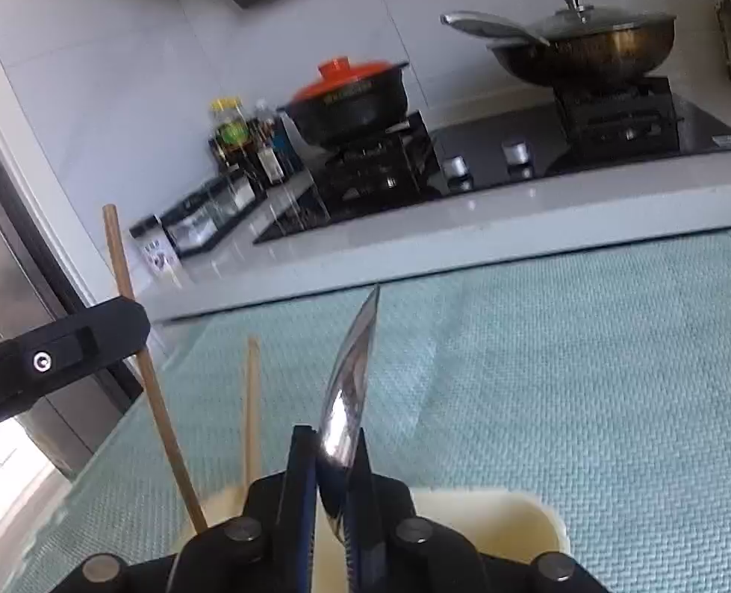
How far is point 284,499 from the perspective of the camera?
8.7 cm

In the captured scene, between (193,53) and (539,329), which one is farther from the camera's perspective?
(193,53)

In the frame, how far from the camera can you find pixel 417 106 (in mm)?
989

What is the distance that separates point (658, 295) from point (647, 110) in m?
0.359

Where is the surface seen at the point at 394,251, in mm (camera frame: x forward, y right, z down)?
(543, 35, -53)

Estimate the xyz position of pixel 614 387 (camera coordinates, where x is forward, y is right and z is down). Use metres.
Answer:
(0.312, 0.194, 0.067)

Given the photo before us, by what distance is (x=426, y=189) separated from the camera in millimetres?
641

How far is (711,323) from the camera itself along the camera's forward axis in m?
0.313

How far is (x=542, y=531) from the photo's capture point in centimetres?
12.9

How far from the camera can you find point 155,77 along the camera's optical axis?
34.31 inches

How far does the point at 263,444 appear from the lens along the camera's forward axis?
15.89 inches

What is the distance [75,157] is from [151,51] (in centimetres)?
36.8

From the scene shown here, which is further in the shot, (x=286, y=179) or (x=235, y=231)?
(x=286, y=179)

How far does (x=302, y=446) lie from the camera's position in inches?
4.23

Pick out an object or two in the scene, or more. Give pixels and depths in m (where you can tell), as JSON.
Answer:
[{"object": "cream plastic holder", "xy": [520, 518], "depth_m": 0.139}, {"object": "shiny steel spoon", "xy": [352, 391]}]

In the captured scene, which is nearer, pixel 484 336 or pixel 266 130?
pixel 484 336

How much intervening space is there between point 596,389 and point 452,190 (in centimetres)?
35.6

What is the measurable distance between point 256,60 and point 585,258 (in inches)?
36.43
